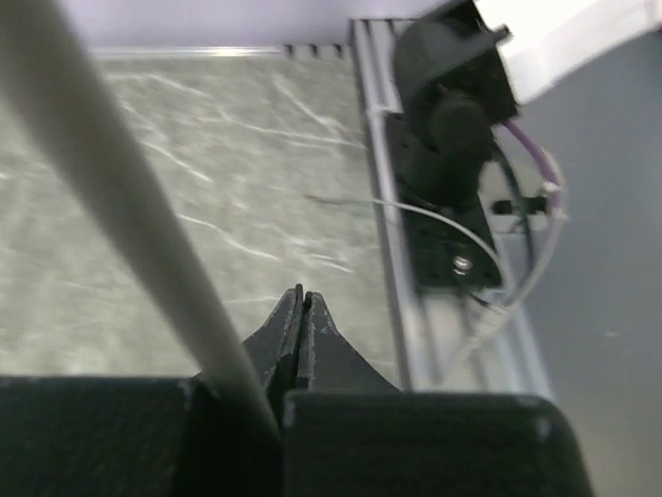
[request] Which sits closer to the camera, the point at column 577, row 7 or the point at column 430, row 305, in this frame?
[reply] The point at column 577, row 7.
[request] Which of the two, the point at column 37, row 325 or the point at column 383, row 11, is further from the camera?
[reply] The point at column 383, row 11.
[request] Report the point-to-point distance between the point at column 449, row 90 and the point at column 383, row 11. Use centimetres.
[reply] About 34.6cm.
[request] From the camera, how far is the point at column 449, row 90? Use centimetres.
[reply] About 28.4cm.
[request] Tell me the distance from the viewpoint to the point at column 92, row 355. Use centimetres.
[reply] About 30.8cm.
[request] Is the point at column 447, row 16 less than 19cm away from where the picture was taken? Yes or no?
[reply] No.
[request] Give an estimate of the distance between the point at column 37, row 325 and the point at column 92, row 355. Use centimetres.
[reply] About 4.9cm.
